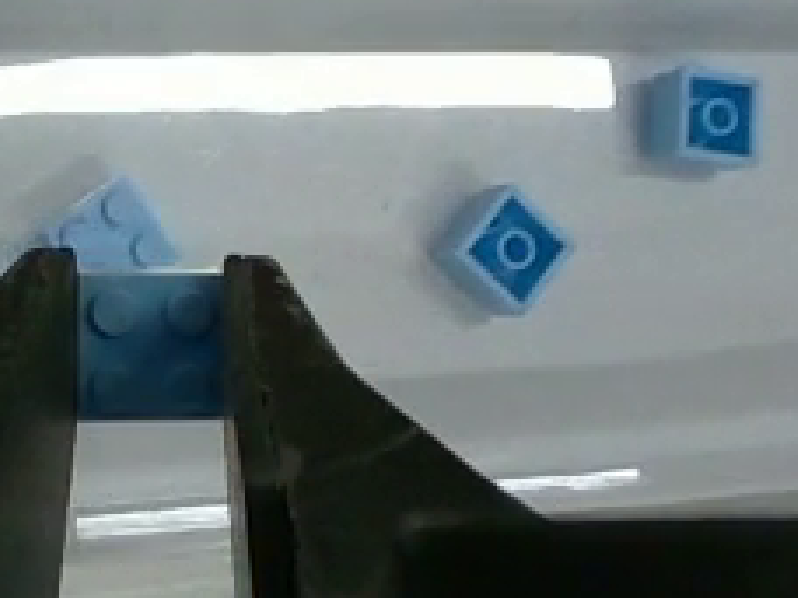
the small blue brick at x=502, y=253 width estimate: 1.8 cm
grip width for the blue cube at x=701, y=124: 1.9 cm
